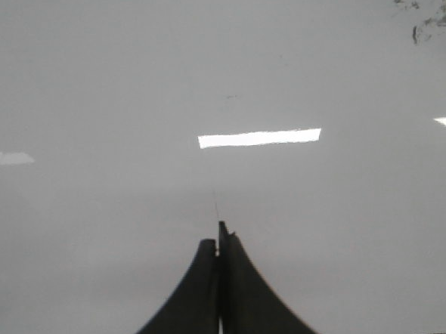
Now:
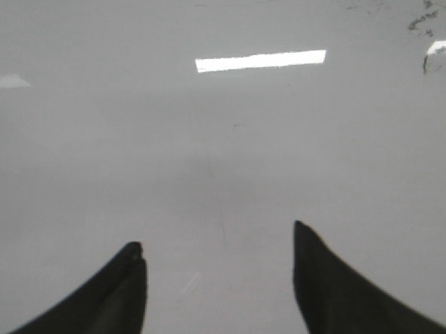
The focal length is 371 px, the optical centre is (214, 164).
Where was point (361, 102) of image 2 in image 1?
[355, 71]
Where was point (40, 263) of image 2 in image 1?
[14, 251]
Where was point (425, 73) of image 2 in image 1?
[415, 43]
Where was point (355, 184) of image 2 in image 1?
[356, 157]
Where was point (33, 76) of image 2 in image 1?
[28, 51]
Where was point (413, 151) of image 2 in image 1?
[413, 121]
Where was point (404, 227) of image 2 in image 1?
[413, 204]
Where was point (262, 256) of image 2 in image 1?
[259, 240]
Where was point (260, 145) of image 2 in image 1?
[254, 116]
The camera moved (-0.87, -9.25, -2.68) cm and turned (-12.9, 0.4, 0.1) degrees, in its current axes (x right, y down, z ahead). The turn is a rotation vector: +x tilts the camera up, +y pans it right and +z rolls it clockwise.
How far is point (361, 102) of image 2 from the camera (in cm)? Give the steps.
Match in image 1: (355, 71)
Lens distortion: small
Without the rotation = (355, 71) rotated by (12.9, -0.4, -0.1) degrees = (364, -25)
Shift in y = -25 - 102 = -127 px
Pixels from centre = -25 - 164 = -189 px
Depth = (focal length * move down - pixels from centre * move ahead) / shift = (371 * (-9.25) - (-189) * (-2.68)) / (-127) = (-3431.75 - 506.52) / (-127) = -3938.27 / (-127) = 31.0 cm
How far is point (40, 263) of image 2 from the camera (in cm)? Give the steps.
Match in image 1: (14, 251)
Lens distortion: small
Without the rotation = (14, 251) rotated by (12.9, -0.4, -0.1) degrees = (16, 166)
Shift in y = 166 - 263 = -97 px
Pixels from centre = 166 - 164 = 2 px
Depth = (focal length * move down - pixels from centre * move ahead) / shift = (371 * (-9.25) - 2 * (-2.68)) / (-97) = (-3431.75 - (-5.36)) / (-97) = -3426.39 / (-97) = 35.3 cm
